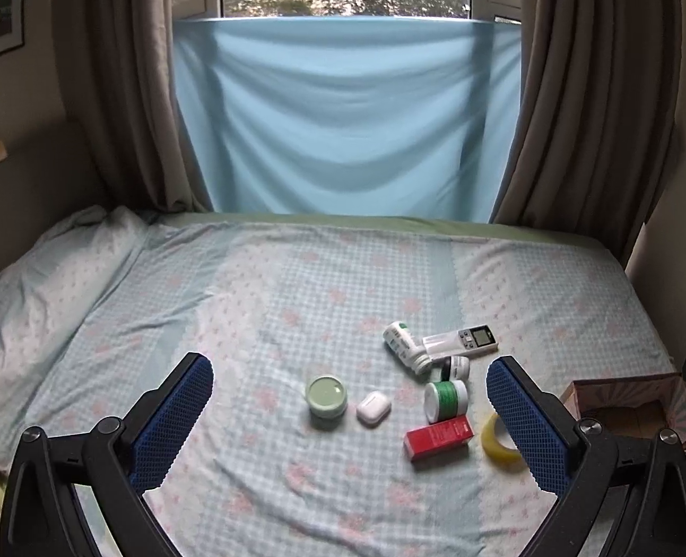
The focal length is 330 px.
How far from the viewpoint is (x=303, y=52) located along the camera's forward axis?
863 millimetres

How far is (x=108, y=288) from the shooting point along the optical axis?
29.10 inches

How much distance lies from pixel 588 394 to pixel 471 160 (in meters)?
0.866

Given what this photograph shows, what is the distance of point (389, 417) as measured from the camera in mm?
517

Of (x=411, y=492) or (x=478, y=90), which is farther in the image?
(x=478, y=90)

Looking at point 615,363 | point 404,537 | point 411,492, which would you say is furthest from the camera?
point 615,363

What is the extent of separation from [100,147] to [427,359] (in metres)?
1.200

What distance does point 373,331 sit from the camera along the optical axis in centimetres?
65.7

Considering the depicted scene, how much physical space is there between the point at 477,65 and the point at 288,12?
64.2 centimetres

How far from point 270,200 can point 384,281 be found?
0.661m

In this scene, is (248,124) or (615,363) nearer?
(615,363)

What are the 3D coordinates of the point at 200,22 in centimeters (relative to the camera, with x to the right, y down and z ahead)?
(-49.3, -86.5, 78.0)

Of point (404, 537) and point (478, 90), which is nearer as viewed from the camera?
point (404, 537)

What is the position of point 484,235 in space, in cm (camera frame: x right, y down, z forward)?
(40.7, -12.3, 87.7)

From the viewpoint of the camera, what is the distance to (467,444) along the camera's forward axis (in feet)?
1.534

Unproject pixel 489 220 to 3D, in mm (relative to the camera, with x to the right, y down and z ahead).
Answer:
(499, -194, 1025)

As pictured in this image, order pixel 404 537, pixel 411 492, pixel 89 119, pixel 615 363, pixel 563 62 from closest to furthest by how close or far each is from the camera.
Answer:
pixel 404 537, pixel 411 492, pixel 615 363, pixel 563 62, pixel 89 119

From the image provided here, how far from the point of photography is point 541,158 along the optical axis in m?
0.795

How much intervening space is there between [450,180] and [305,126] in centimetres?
54.1

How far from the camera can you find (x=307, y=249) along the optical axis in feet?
2.811

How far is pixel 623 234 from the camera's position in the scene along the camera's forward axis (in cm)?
81.4

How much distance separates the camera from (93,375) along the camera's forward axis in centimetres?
54.8

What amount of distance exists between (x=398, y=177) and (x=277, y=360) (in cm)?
78.6
